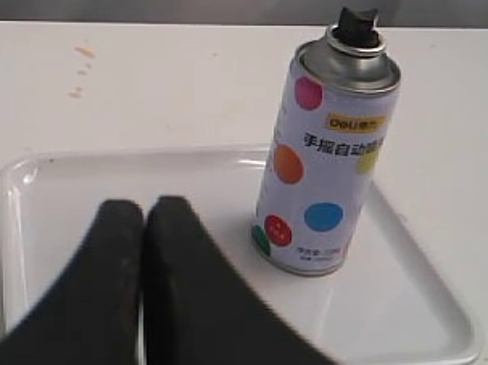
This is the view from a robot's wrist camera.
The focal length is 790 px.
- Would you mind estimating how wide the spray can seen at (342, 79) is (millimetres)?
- It's about 59 millimetres across.
